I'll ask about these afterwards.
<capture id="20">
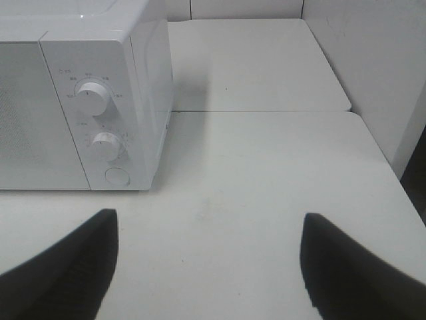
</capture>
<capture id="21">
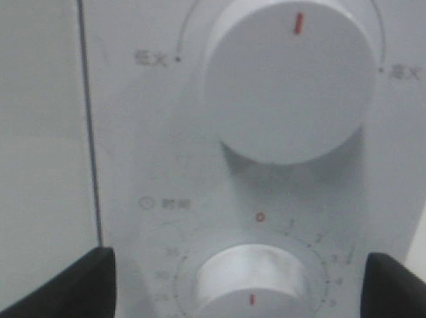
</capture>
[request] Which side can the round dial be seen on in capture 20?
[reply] Left.
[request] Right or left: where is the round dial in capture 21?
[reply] Right.
